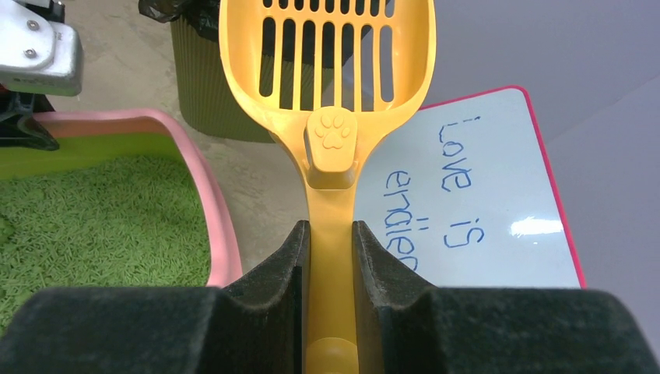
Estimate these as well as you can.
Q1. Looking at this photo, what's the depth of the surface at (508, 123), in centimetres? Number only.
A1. 47.4

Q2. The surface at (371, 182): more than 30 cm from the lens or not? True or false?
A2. True.

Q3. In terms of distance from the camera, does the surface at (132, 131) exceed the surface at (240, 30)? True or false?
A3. True.

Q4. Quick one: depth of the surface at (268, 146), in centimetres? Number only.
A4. 56.2

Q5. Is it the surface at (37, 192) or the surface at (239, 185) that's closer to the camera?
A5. surface at (37, 192)

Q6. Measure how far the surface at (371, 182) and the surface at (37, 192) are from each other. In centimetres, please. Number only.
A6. 42.6

